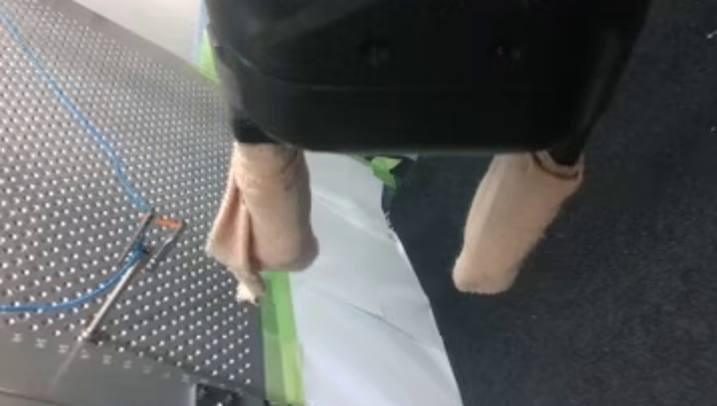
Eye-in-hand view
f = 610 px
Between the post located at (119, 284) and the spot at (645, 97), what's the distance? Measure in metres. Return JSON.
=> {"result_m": 0.768}
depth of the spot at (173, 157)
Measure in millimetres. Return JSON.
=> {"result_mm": 867}
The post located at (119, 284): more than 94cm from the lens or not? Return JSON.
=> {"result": false}
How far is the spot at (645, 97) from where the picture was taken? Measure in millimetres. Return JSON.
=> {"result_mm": 907}
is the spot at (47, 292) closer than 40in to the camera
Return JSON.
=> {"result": true}
